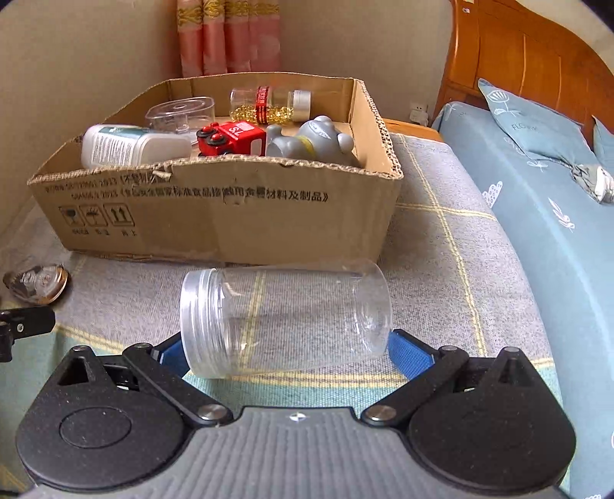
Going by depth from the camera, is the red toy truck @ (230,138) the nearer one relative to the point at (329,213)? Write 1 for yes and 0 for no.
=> 0
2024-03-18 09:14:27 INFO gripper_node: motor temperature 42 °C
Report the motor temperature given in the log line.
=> The motor temperature is 42 °C.
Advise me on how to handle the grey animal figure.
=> Lift it gently by its body, taking care not to knock the things packed around it.
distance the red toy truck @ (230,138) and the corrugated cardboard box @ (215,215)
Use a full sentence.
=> The actual distance between the red toy truck @ (230,138) and the corrugated cardboard box @ (215,215) is close to 10.1 centimeters.
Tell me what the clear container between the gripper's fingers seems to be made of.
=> It seems to be made of clear, see-through plastic or glass.
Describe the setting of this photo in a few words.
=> A cloth-covered table beside a bed
